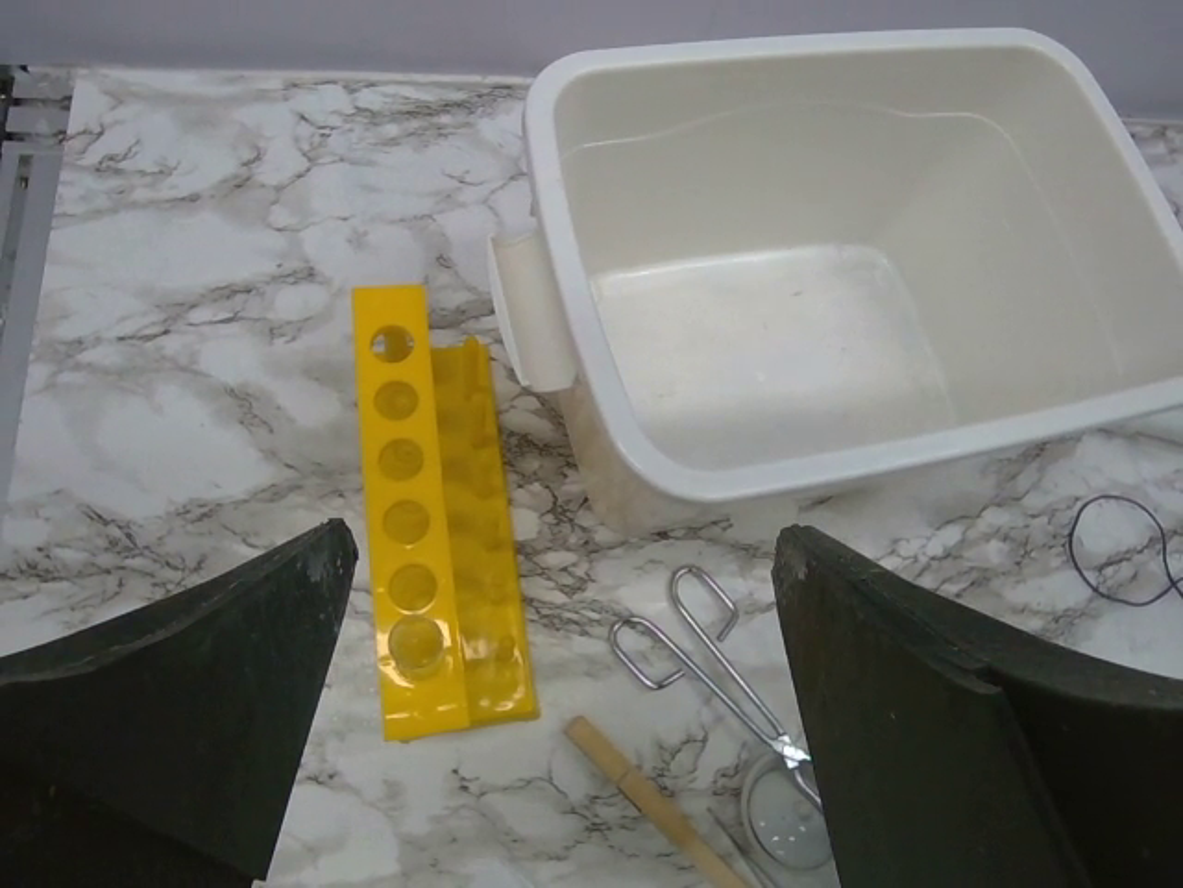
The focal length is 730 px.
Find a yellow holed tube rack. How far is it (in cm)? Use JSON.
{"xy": [450, 618], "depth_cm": 33.9}
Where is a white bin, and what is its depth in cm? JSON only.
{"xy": [819, 263], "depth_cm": 54.6}
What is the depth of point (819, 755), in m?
0.12
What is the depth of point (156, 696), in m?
0.08
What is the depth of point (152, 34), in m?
0.50
